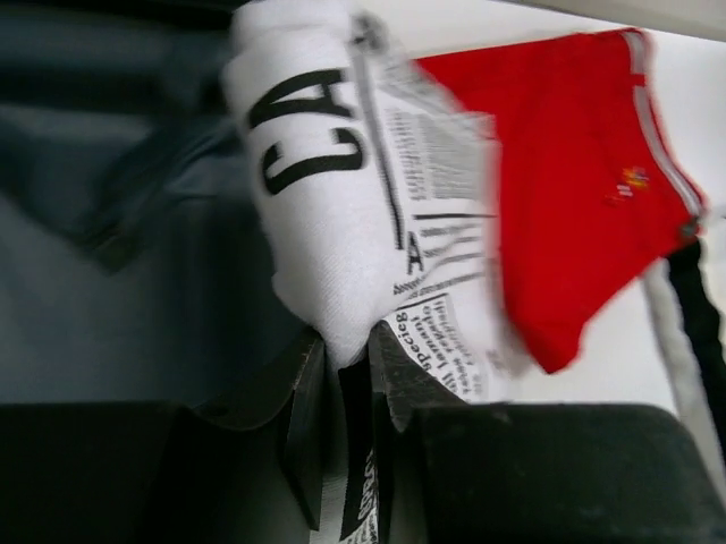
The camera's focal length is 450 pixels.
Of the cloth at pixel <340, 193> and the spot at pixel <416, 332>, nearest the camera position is the cloth at pixel <340, 193>.
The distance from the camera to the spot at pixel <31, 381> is 27 cm.
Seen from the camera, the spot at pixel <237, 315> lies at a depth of 32 cm.
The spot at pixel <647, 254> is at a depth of 46 cm.
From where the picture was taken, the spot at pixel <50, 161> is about 26 cm away.
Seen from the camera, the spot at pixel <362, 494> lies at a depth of 12 cm.
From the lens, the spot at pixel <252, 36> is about 13 cm away.
